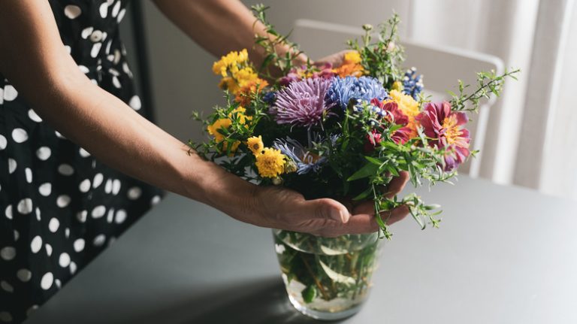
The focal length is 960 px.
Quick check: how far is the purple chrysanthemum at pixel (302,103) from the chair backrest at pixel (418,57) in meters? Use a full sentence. Between the purple chrysanthemum at pixel (302,103) and the chair backrest at pixel (418,57), the distance is 0.72 meters.
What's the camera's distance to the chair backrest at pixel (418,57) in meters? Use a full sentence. The chair backrest at pixel (418,57) has a depth from the camera of 1.83 meters.
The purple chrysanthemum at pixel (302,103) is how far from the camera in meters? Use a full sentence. Seen from the camera, the purple chrysanthemum at pixel (302,103) lies at a depth of 1.16 meters.
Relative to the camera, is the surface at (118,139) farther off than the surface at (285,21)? Nope.
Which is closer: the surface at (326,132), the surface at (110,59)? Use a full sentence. Between the surface at (326,132) and the surface at (110,59), the one that comes first in depth is the surface at (326,132).
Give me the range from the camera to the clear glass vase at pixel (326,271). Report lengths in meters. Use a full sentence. Judging by eye, the clear glass vase at pixel (326,271) is 1.26 meters from the camera.
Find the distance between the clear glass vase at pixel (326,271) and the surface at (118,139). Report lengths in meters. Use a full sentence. The actual distance between the clear glass vase at pixel (326,271) and the surface at (118,139) is close to 0.33 meters.
